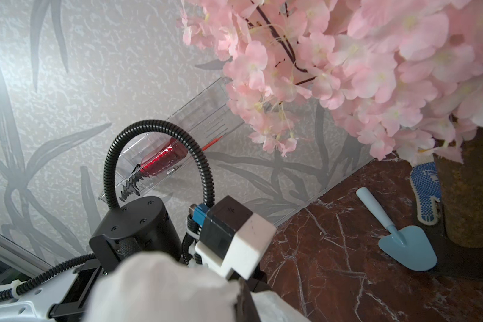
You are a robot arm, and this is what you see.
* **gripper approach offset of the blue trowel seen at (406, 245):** 215 millimeters
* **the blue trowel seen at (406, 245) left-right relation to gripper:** right
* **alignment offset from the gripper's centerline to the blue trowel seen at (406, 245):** 323 millimeters to the right, then 180 millimeters down
